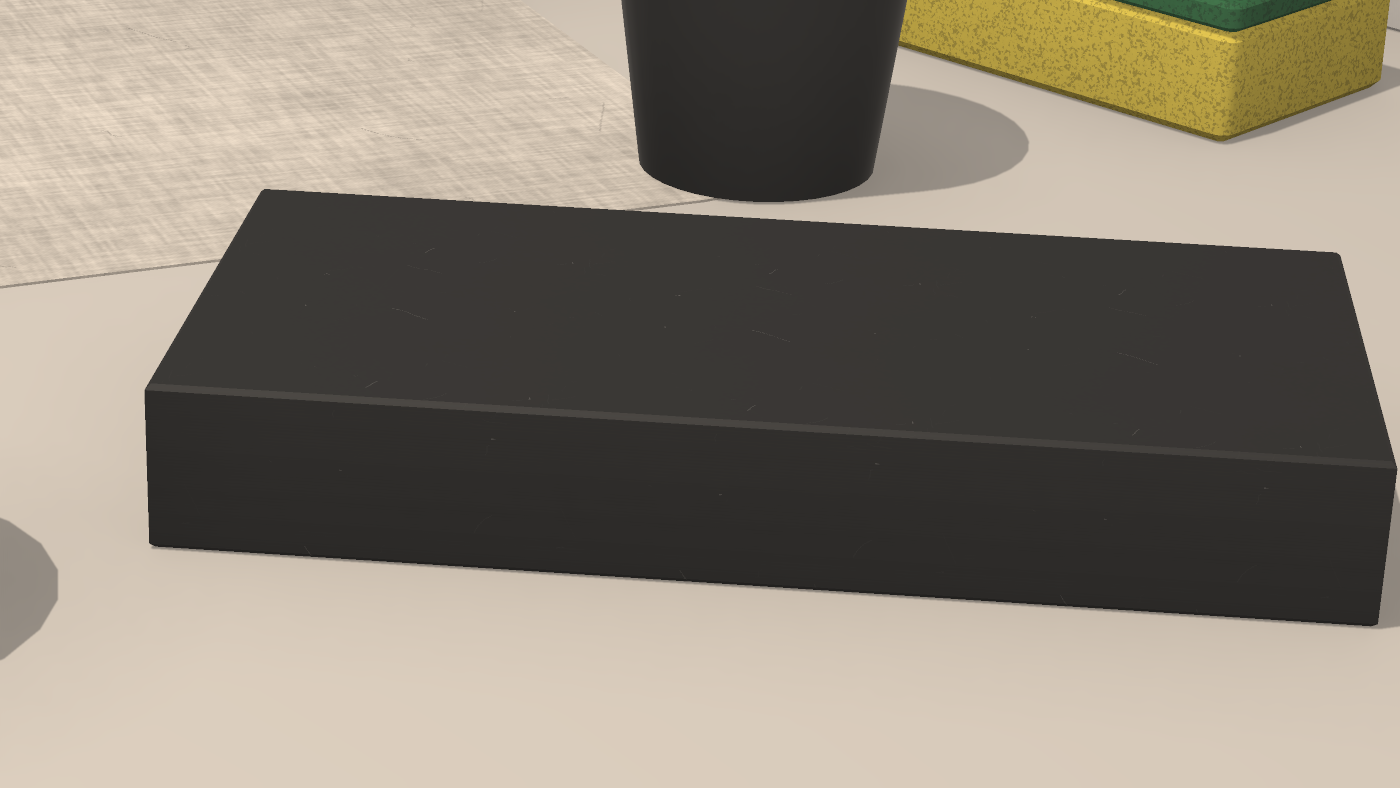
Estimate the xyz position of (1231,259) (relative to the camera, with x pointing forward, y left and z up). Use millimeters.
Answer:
(563, -88, 22)

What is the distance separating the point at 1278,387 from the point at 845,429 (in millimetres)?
69

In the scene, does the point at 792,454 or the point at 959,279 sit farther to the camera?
the point at 959,279

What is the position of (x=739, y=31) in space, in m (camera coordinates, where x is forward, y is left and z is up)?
(0.639, -0.007, 0.068)

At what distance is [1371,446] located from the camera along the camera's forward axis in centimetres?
49.4

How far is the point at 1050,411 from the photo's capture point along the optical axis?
0.502 m

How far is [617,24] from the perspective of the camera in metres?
0.763

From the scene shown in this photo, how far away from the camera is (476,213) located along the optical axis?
1.872 ft

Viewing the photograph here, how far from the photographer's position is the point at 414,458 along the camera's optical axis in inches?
19.70

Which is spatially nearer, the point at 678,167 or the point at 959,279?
the point at 959,279

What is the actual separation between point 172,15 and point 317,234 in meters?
0.212

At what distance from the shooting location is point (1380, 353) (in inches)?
23.55

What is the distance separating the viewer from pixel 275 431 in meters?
0.501

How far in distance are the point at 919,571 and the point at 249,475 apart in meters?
0.100

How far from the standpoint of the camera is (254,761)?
45.2 cm

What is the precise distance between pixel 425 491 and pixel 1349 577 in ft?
0.445

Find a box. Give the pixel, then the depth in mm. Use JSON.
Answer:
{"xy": [779, 407], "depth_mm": 500}
